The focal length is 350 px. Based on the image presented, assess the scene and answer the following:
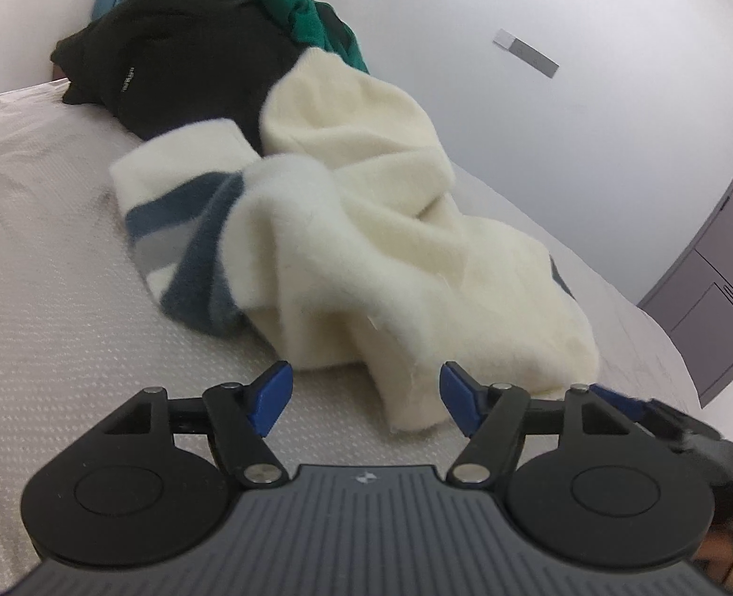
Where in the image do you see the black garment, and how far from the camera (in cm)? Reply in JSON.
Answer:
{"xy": [179, 65], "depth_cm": 33.7}

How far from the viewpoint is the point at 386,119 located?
46.6 centimetres

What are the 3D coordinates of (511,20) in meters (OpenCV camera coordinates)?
(0.738, -1.408, 1.269)

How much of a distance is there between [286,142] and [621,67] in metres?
1.868

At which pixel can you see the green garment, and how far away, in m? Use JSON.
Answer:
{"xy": [321, 23], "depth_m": 0.426}

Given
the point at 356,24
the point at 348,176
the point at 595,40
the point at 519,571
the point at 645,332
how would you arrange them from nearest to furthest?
1. the point at 519,571
2. the point at 348,176
3. the point at 645,332
4. the point at 595,40
5. the point at 356,24

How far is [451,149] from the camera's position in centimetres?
172.3

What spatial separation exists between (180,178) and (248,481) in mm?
322

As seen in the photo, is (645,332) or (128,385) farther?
(645,332)

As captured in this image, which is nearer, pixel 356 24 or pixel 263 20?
pixel 263 20

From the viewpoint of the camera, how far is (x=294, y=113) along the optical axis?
40.9 cm

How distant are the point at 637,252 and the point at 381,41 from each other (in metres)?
1.848

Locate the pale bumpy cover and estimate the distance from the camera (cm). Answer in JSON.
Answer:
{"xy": [76, 292], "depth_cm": 21.2}

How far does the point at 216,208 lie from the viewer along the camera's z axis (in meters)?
0.239

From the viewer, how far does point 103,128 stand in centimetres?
34.9

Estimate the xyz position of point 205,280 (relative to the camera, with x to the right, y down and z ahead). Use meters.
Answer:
(-0.117, -0.012, 0.238)

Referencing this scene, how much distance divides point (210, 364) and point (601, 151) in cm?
194.6

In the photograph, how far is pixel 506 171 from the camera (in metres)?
1.670

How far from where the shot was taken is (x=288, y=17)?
1.295 feet

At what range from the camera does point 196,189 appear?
27.5 centimetres
